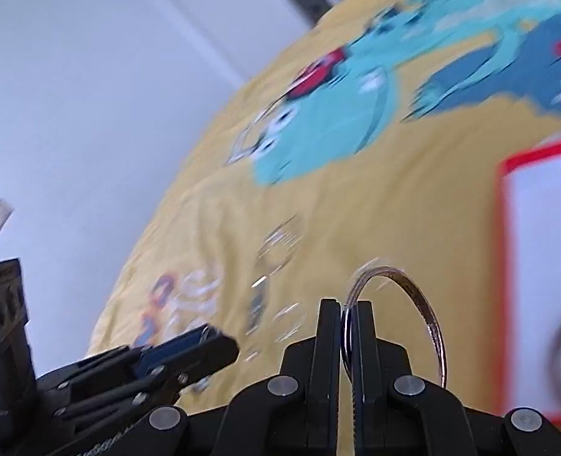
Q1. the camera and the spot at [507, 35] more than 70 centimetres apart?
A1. no

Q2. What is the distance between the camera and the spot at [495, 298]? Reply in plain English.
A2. Looks like 24.6 centimetres.

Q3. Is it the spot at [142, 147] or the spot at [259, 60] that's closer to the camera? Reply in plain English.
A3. The spot at [142, 147] sits closer.

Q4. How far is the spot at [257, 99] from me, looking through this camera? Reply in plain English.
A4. It's roughly 107.3 centimetres from the lens.

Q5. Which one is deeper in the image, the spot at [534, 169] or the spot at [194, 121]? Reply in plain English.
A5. Probably the spot at [194, 121].

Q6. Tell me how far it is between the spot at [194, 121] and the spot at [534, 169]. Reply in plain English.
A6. Roughly 216.2 centimetres in a straight line.

